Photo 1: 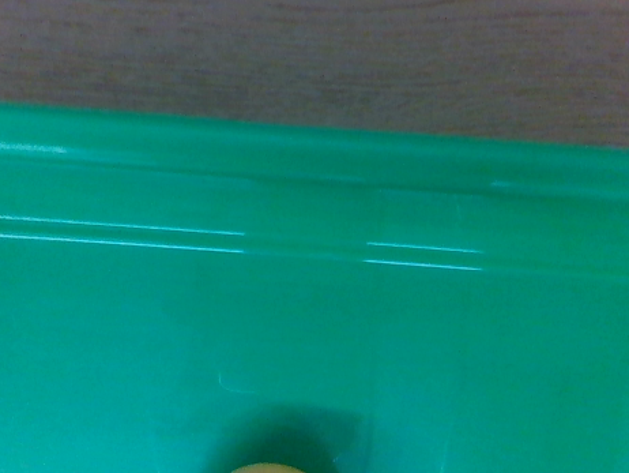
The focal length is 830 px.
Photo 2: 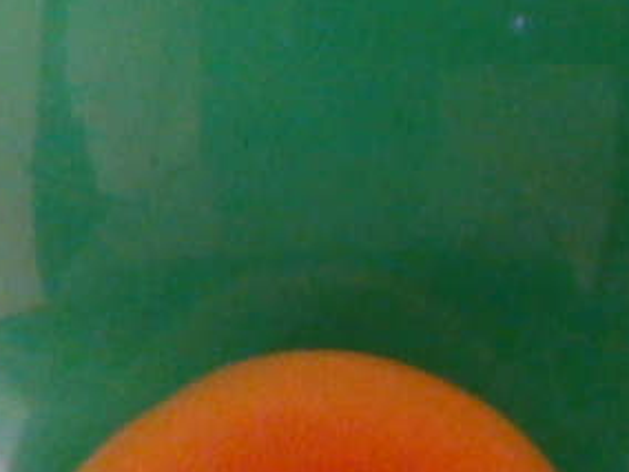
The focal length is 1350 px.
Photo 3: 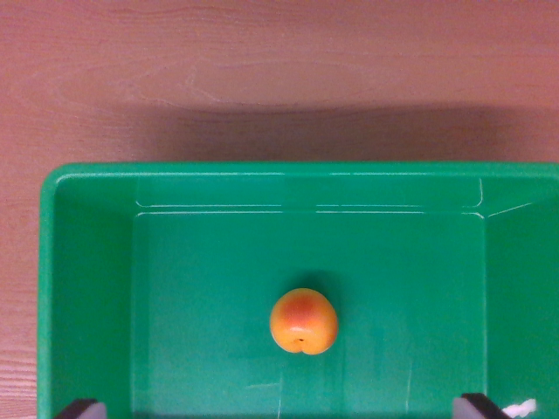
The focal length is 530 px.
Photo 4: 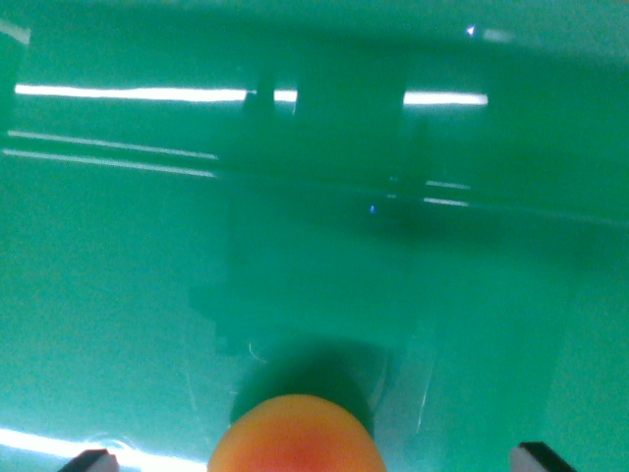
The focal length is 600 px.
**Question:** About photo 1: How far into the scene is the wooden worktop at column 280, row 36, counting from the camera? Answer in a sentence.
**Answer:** That's 31.1 centimeters.

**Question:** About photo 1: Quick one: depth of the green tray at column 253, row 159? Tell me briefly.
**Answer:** Roughly 18.3 centimeters from the viewpoint.

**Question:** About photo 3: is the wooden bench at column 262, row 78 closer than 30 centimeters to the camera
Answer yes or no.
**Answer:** no

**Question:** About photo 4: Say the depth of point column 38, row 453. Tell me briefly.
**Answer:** Somewhere near 22.9 centimeters.

